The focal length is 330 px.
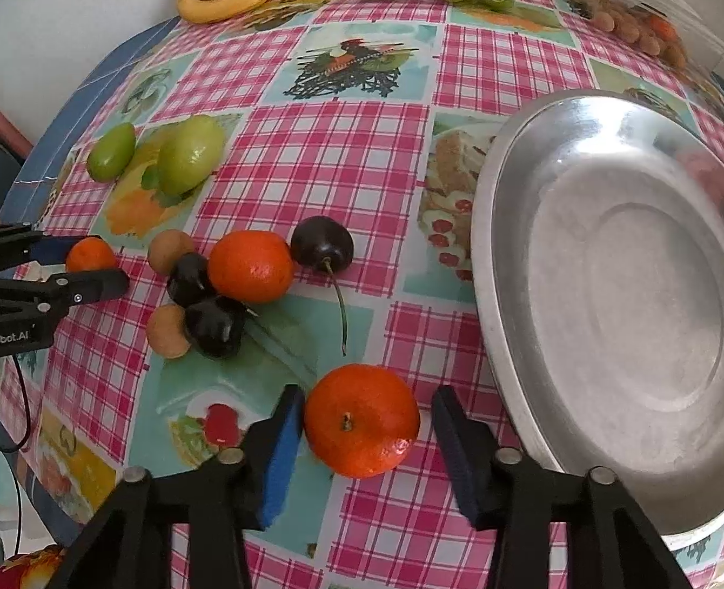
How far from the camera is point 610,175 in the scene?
5.66 inches

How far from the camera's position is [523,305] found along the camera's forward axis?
0.415 feet

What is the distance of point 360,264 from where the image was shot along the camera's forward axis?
151 millimetres

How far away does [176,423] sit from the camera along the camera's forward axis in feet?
0.46

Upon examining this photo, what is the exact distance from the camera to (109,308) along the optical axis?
0.17 meters

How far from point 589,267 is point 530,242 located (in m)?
0.03

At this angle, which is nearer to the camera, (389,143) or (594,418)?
(594,418)

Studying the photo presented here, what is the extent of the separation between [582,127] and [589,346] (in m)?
0.12

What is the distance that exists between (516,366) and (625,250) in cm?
10.5

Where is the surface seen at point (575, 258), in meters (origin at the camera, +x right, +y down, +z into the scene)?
(0.102, -0.018, 0.134)

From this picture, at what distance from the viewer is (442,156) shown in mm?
164

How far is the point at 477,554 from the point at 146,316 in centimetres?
20.7

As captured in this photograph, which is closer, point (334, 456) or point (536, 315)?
point (334, 456)

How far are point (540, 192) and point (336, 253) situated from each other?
10.4 centimetres

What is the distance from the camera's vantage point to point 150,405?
5.67 inches

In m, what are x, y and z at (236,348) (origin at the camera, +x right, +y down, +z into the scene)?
(-0.054, 0.023, 0.136)

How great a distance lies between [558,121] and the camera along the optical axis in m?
0.13

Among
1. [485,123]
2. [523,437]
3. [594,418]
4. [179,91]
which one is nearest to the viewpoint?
[523,437]

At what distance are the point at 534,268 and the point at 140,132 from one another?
330 millimetres

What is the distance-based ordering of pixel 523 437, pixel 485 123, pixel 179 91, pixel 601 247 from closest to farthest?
pixel 523 437
pixel 601 247
pixel 485 123
pixel 179 91

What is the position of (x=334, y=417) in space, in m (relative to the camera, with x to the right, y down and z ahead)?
(-0.009, 0.039, 0.099)

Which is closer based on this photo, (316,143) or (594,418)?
(594,418)

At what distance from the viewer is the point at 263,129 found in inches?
7.65
